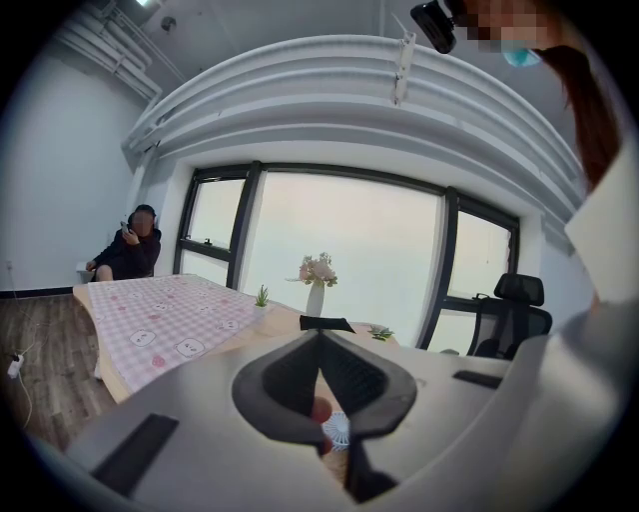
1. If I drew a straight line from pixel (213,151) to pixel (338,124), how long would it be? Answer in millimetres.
1125
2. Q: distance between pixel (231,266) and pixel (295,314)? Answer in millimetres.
846
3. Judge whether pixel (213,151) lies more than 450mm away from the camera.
yes
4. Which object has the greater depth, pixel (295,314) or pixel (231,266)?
pixel (231,266)
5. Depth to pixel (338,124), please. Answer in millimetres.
836
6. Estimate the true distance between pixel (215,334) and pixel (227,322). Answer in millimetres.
97
